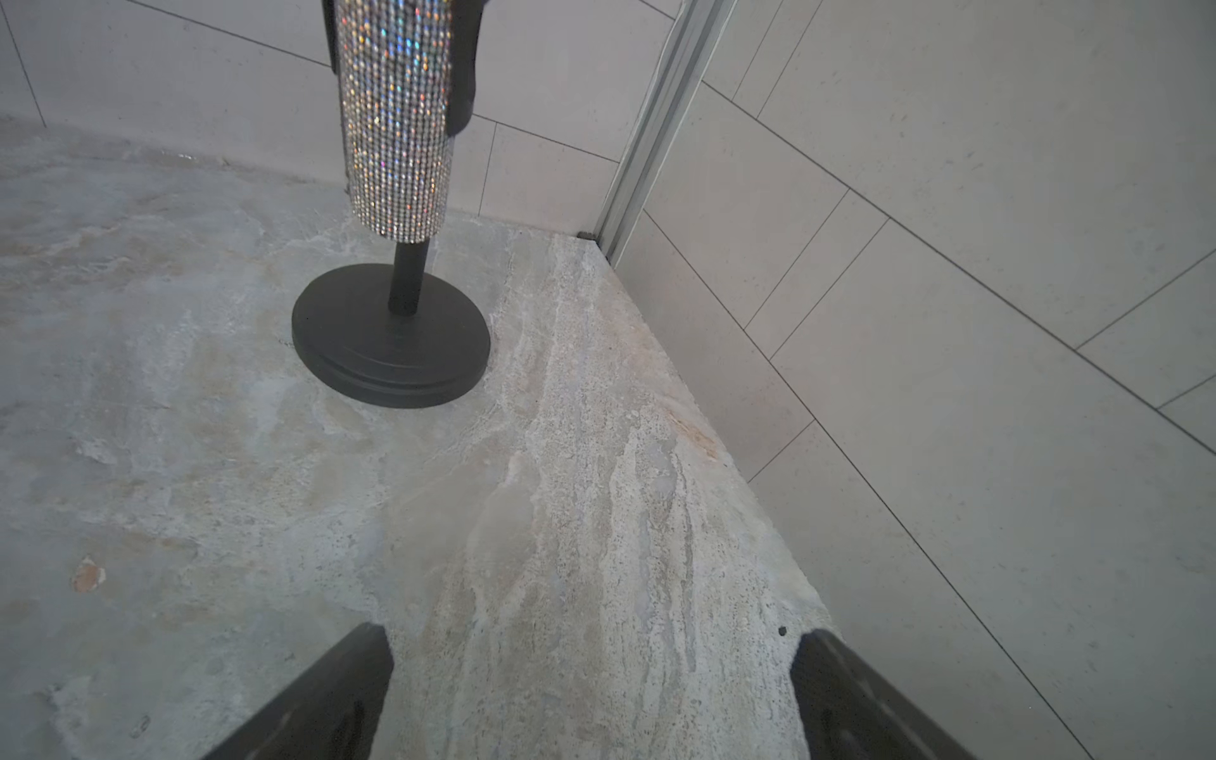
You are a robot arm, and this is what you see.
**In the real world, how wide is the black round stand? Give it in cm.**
I'd estimate 11.0 centimetres.

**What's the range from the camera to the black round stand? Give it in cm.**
I'd estimate 25.6 centimetres.

